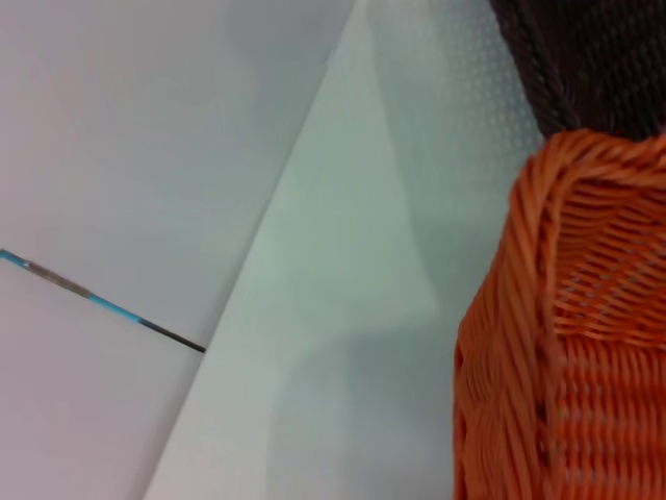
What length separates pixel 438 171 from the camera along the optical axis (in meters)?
0.404

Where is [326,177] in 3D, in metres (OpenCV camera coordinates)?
(0.000, -0.052, 0.439)

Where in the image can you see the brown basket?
(594, 63)

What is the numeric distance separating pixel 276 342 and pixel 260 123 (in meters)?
0.154

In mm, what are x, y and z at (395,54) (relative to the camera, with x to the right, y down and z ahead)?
(50, -143, 460)

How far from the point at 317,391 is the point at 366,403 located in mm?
32

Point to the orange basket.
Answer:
(568,333)

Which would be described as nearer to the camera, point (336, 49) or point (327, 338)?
point (327, 338)

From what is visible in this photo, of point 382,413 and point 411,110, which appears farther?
point 411,110

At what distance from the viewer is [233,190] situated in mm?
433

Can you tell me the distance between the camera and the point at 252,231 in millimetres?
452

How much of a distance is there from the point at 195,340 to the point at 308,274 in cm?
8.8

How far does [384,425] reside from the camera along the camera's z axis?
0.351m

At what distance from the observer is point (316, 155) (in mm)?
451

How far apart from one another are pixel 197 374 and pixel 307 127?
0.631 feet

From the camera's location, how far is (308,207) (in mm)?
435

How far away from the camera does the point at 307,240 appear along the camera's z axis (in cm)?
42.4

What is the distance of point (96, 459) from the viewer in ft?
1.234

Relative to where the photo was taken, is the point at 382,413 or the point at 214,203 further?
the point at 214,203
